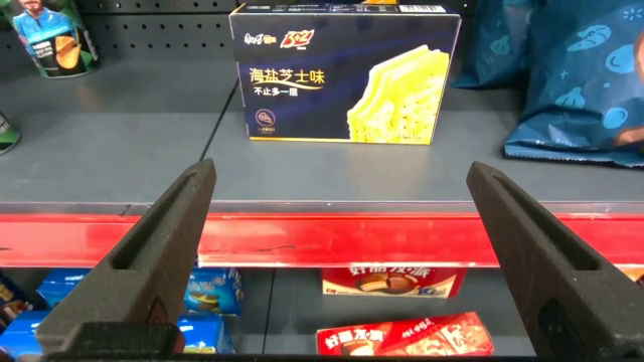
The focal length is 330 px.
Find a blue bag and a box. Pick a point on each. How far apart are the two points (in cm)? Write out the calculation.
Blue bag: at (582, 117), depth: about 26.7 cm
Box: at (343, 63), depth: about 27.6 cm
Gap across the image: about 20.1 cm
Depth gap = 27.6 - 26.7 = 0.9 cm
Distance = sqrt(gap across the image^2 + depth gap^2) = sqrt(20.1^2 + 0.9^2) = 20.1 cm
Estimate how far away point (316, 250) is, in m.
0.25
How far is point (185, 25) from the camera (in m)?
0.45
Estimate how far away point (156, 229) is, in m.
0.09
